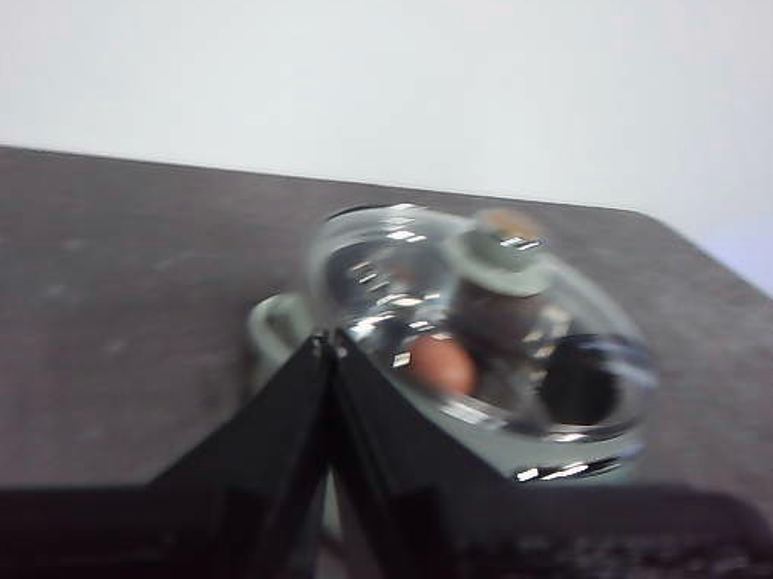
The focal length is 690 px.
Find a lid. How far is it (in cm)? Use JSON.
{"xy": [461, 304], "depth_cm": 46.2}
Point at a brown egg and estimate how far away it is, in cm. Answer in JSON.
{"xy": [441, 360], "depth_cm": 48.6}
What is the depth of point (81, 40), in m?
0.736
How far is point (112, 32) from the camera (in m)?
0.743
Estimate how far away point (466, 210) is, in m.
0.973
